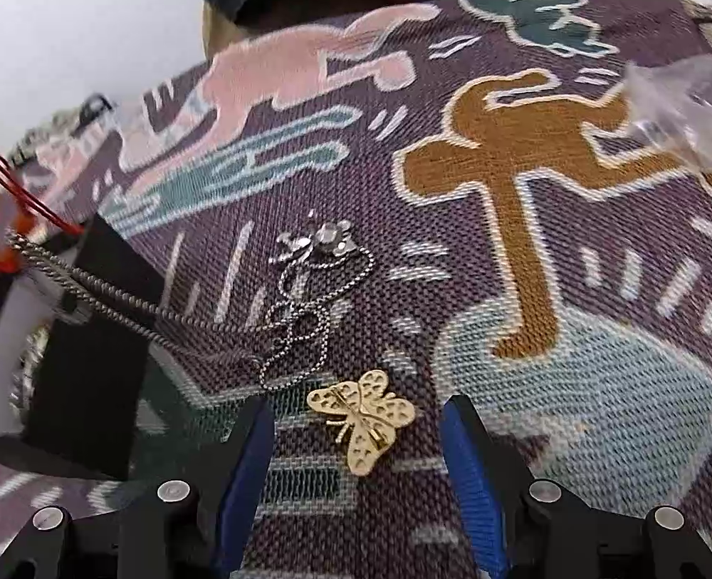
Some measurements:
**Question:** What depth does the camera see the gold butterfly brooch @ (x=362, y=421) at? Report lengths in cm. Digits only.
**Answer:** 15.0

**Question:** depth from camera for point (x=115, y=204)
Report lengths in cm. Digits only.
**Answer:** 30.9

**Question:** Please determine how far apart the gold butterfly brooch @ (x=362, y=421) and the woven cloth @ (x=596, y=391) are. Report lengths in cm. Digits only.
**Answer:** 8.3

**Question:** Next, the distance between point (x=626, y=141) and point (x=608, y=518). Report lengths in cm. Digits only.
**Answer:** 19.1

